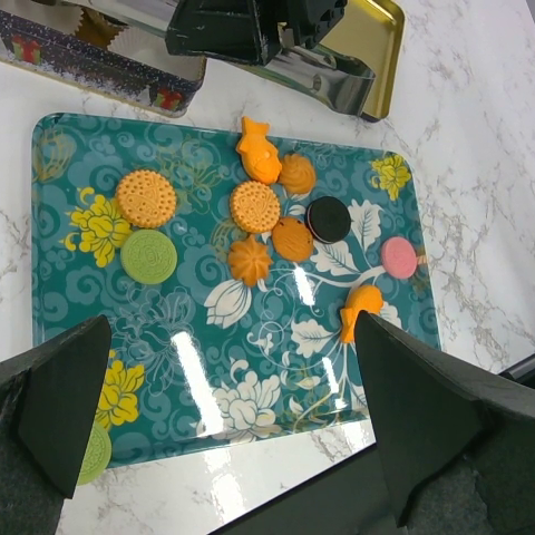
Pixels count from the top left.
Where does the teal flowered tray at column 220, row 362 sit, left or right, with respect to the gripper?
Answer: left
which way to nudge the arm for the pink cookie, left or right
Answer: right
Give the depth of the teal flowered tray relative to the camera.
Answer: 0.359 meters
